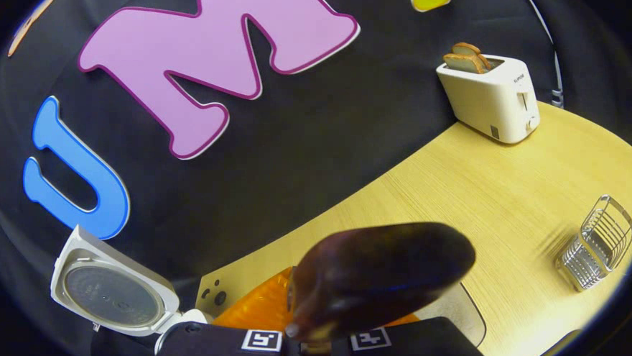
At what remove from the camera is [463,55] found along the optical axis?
1.095ft

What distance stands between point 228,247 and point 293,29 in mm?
551

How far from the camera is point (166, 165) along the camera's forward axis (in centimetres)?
32.4

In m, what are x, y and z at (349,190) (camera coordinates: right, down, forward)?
(0.079, 0.035, 0.540)

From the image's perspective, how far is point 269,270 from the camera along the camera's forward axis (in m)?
0.52

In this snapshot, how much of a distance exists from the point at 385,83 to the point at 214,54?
295 mm

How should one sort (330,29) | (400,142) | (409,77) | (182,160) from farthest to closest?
(400,142) → (409,77) → (182,160) → (330,29)

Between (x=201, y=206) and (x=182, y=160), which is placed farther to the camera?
(x=201, y=206)

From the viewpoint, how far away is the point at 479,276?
0.801ft

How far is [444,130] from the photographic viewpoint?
1.690 ft

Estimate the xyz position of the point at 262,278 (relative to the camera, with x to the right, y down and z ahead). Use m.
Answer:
(-0.129, 0.283, 0.513)

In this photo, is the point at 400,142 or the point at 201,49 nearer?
the point at 201,49

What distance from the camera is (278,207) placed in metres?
0.49

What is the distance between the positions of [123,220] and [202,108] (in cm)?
31.5

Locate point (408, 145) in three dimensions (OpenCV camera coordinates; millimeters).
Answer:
(215, -84, 504)

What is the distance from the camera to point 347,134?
426 millimetres

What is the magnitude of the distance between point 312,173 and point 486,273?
378 mm

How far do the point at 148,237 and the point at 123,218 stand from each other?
0.09 meters

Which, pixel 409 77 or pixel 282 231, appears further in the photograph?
pixel 282 231

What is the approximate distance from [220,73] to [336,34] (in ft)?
0.60

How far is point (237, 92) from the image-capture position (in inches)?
11.63

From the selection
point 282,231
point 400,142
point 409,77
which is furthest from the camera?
point 282,231

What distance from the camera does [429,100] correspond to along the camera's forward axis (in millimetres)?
442
